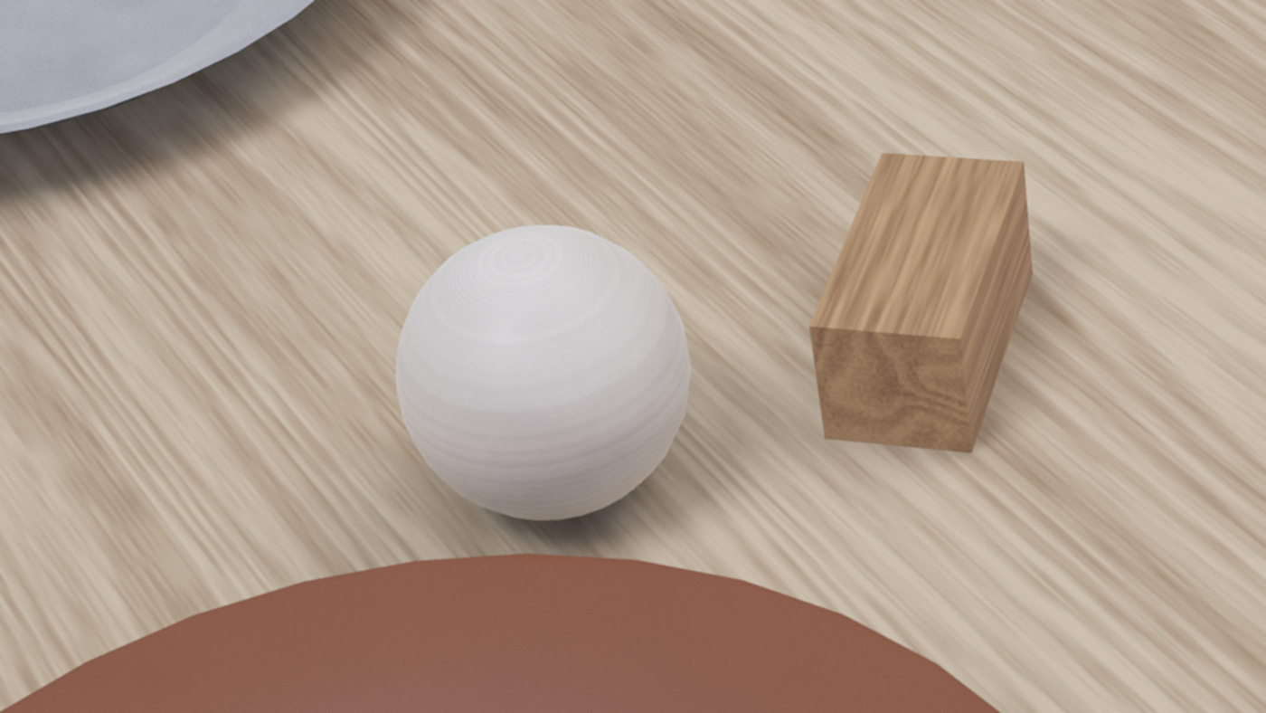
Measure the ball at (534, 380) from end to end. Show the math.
True size ≈ 5.5 cm
Edge pixels: (439, 476), (646, 268)
Size in the image = √((646 - 439)² + (476 - 268)²) = 293 px
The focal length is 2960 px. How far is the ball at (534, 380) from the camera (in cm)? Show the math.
Depth = focal length · true size / size in the image = 2960 · 5.5 / 293 = 55.6 cm
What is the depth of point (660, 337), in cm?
54.4
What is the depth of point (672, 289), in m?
0.620
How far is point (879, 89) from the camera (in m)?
0.667
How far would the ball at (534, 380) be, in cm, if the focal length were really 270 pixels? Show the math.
Depth = focal length · true size / size in the image = 270 · 5.5 / 293 = 5.1 cm
